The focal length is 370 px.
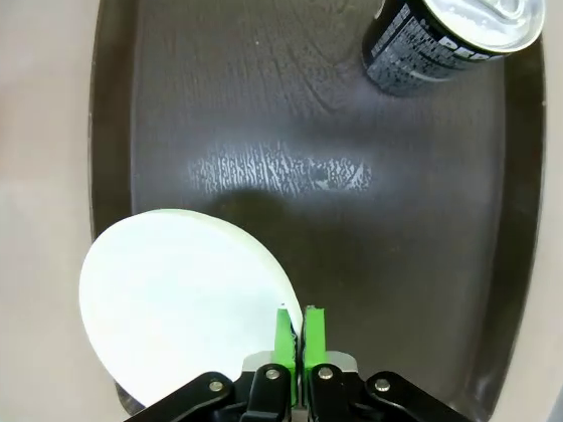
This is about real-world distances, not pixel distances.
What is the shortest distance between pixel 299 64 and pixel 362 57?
0.038 meters

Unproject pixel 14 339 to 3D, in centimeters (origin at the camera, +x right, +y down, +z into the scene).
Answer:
(-29.8, 13.7, 31.3)

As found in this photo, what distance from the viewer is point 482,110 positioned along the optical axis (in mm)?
196

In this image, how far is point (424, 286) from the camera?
0.218 meters

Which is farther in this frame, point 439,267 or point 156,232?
point 439,267

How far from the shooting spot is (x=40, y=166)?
26.3cm

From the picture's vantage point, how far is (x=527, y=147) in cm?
19.1

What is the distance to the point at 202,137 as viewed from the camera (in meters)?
0.228

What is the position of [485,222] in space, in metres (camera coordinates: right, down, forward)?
(0.127, 0.006, 0.205)

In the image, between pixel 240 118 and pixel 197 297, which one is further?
pixel 240 118

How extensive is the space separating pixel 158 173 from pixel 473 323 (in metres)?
0.236

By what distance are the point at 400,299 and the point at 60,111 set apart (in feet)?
0.954

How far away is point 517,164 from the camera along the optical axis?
7.66 inches

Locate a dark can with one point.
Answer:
[451, 27]

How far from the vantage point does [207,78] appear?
0.721ft

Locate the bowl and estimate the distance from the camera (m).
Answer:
(174, 292), 0.157 m

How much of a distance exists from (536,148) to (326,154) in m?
0.136

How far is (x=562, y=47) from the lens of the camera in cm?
17.5

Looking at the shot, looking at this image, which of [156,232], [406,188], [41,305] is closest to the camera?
[156,232]
